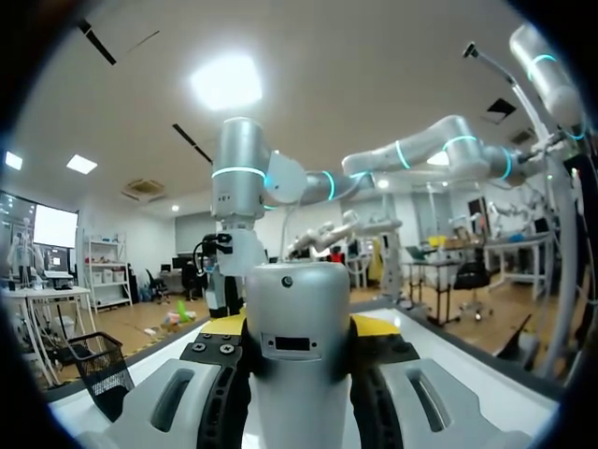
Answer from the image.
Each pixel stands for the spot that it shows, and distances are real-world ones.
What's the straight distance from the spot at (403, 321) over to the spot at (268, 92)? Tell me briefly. I get 2.24 m.
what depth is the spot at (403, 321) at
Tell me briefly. I'd say 0.43 m.
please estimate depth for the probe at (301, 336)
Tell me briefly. I'd say 0.07 m.
